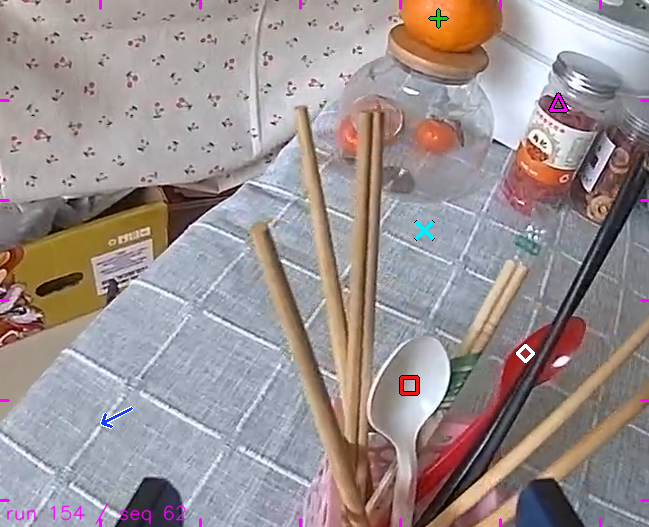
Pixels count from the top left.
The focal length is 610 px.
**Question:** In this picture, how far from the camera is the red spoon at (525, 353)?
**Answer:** 24.2 cm

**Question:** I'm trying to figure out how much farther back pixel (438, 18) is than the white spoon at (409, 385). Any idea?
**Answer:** 18.7 cm

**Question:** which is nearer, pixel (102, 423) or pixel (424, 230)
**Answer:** Pixel (102, 423)

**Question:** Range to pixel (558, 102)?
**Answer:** 45.8 cm

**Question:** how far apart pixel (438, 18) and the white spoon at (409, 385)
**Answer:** 30.4 cm

